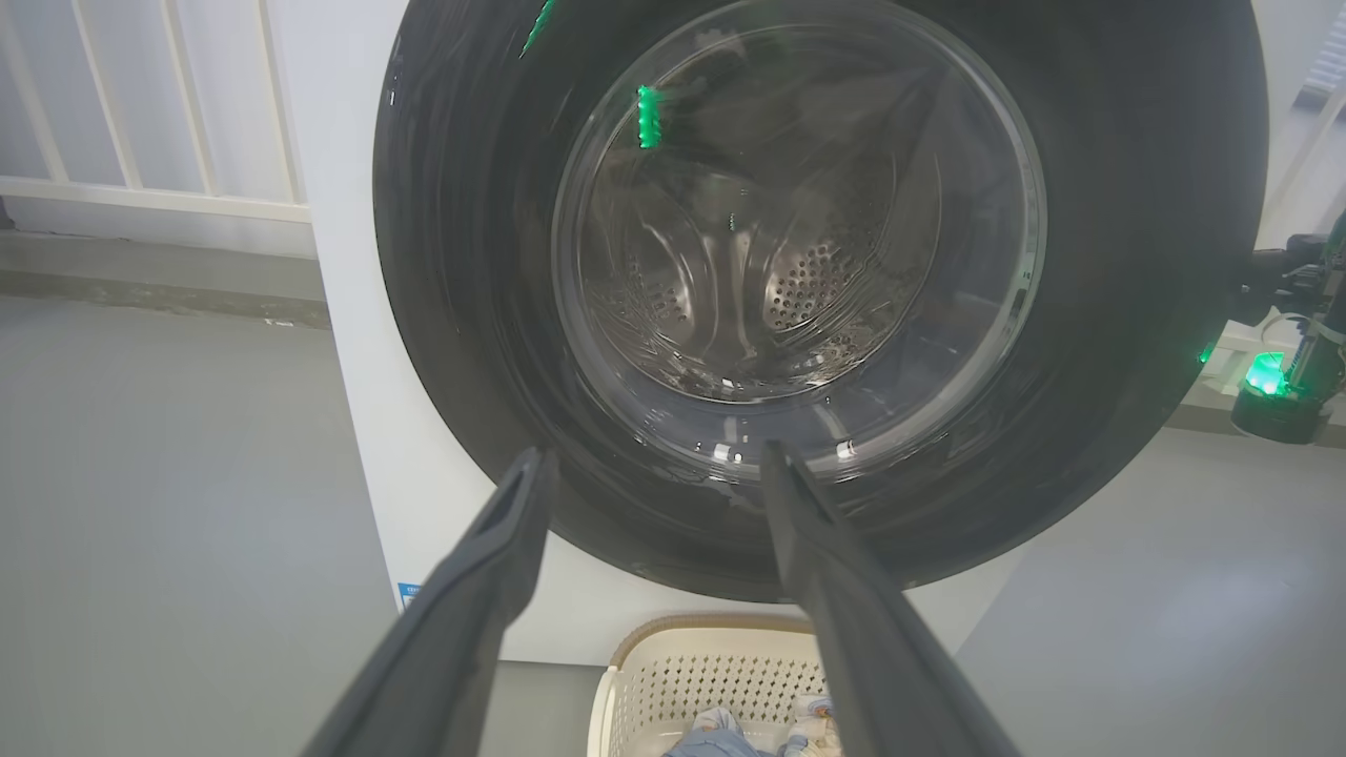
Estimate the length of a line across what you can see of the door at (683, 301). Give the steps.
True span ≈ 48.6 cm
Endpoints: (388, 301), (1224, 301)
Span in pixels = 1224 - 388 = 836 px
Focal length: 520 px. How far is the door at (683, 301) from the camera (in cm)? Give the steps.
Distance = focal length × true span / span in pixels = 520 × 48.6 / 836 = 30.2 cm
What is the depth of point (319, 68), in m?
0.269
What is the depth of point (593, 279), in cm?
35.6
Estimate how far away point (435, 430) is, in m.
0.382
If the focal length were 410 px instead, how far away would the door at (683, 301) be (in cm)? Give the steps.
Distance = focal length × true span / span in pixels = 410 × 48.6 / 836 = 23.8 cm
